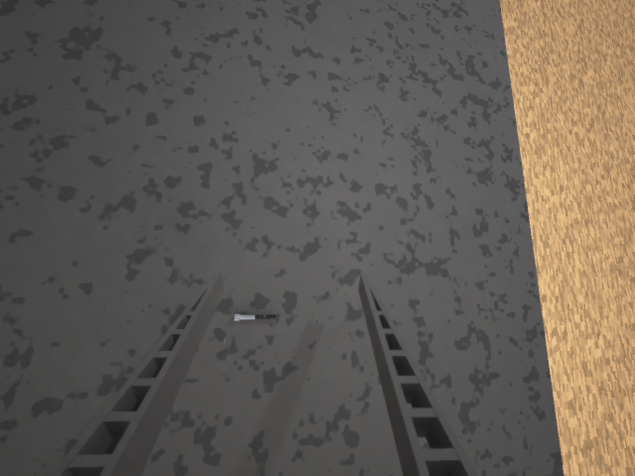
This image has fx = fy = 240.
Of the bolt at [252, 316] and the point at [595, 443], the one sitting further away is the point at [595, 443].
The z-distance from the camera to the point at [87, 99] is 145 mm.
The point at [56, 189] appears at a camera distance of 132 mm.
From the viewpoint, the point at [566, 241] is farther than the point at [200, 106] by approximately 1080 mm.
